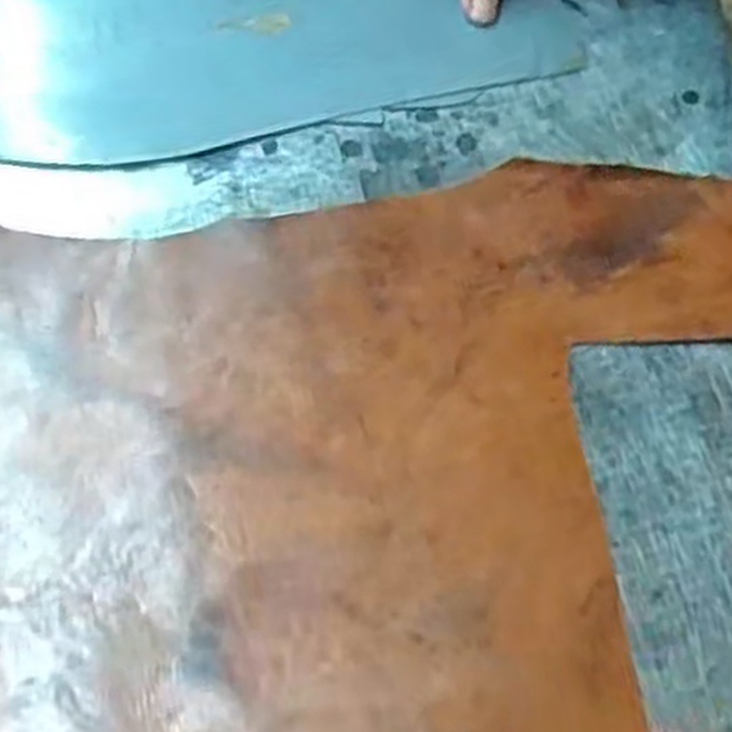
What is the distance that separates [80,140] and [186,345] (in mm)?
114

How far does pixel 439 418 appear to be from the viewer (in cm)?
39.9

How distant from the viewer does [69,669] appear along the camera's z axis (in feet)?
1.12

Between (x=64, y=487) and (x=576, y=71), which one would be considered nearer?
(x=64, y=487)

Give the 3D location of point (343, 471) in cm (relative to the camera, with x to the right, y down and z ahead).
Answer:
(-0.8, 3.7, 38.4)

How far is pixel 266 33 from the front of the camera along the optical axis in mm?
486

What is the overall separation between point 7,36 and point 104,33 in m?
0.04

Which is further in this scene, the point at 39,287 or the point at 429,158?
the point at 429,158

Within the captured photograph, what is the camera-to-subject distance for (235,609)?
1.170 feet

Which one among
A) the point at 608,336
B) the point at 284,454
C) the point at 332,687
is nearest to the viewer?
the point at 332,687

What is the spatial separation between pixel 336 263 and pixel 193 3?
0.16m

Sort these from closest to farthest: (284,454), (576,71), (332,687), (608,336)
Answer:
(332,687)
(284,454)
(608,336)
(576,71)

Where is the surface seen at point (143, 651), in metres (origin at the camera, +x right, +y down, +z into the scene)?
(-0.072, 0.092, 0.347)

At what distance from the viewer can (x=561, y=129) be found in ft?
1.55

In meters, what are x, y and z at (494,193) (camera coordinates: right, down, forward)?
(0.055, -0.075, 0.455)

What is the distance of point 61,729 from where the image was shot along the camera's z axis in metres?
0.33

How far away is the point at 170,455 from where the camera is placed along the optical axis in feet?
1.24

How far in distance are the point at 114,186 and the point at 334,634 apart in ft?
0.67

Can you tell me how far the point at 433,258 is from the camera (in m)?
0.43

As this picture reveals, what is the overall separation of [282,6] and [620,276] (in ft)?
0.68

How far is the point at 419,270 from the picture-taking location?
429 millimetres

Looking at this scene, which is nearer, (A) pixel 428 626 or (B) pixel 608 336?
(A) pixel 428 626

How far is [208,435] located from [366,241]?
4.22 inches
